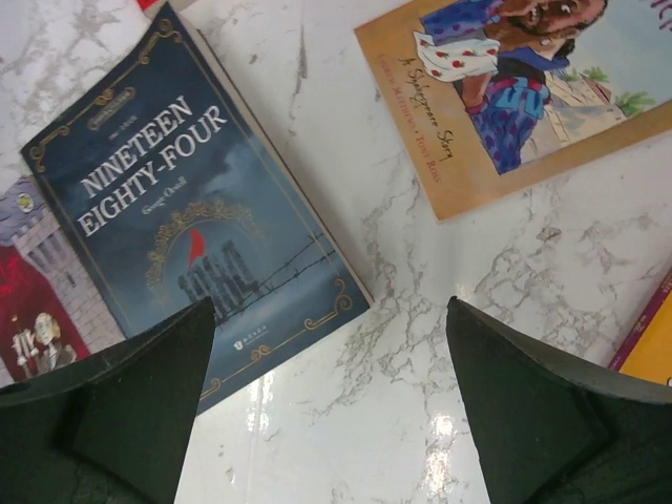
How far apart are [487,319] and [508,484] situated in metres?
0.043

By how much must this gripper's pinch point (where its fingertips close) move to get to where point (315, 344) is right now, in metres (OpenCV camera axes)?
(-0.010, 0.037, 0.107)

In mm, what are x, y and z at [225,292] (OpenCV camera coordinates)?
(-65, 23, 244)

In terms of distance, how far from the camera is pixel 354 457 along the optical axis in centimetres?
25.4

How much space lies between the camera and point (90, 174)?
260 mm

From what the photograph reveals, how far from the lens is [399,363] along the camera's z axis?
248 millimetres

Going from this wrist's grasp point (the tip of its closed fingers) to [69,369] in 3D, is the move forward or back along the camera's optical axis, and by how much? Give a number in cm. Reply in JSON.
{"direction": "back", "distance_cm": 6.1}

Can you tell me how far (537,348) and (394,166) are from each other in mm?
167

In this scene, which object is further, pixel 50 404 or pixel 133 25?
pixel 133 25

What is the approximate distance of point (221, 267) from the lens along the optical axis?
0.243 meters

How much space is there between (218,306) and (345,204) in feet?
0.321

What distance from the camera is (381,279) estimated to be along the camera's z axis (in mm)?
249

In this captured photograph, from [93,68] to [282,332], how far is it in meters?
0.222

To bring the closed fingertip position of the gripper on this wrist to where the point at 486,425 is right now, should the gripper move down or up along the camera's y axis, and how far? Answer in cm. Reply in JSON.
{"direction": "down", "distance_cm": 2.6}

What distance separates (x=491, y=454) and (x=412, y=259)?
146mm

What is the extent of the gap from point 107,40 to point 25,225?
13.7 centimetres

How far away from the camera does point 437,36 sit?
0.233m

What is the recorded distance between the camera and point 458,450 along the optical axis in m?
0.244

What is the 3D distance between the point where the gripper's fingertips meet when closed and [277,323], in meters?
0.095

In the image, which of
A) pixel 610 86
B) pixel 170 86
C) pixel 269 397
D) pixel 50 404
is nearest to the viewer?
pixel 50 404

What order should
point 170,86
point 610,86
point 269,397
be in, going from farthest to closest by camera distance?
point 269,397, point 170,86, point 610,86

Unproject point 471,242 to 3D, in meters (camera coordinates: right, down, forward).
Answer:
(0.081, -0.006, 0.240)

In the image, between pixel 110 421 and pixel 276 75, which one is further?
pixel 276 75

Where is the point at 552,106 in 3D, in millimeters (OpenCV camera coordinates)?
(115, -77, 214)

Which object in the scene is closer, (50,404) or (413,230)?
(50,404)

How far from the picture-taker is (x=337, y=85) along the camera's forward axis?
25.1 cm

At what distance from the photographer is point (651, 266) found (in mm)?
225
